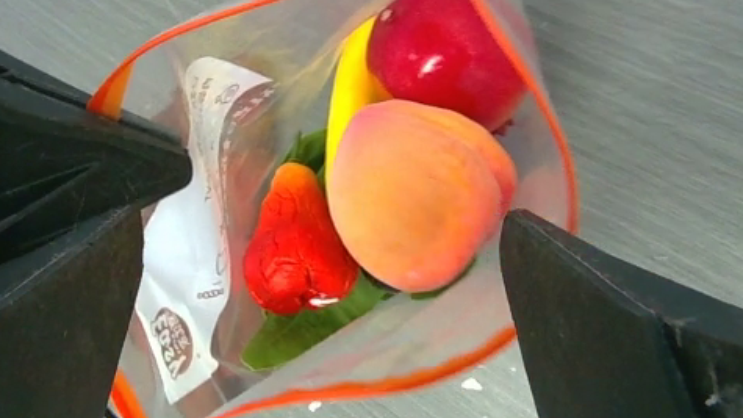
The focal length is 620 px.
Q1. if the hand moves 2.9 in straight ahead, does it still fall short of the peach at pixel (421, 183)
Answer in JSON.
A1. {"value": false}

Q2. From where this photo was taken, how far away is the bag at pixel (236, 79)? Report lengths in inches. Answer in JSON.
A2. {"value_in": 8.6}

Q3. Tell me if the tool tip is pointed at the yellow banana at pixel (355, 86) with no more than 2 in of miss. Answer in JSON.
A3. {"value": false}

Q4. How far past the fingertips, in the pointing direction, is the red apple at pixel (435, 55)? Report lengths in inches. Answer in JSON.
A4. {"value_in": 4.7}

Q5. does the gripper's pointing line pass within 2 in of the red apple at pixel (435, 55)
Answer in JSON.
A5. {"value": false}

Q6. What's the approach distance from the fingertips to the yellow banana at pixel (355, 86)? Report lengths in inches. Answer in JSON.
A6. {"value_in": 5.6}

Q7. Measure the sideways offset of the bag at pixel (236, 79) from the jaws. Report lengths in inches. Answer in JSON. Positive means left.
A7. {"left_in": 1.2}

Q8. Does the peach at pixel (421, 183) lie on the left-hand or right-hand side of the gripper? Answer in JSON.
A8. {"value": "right"}

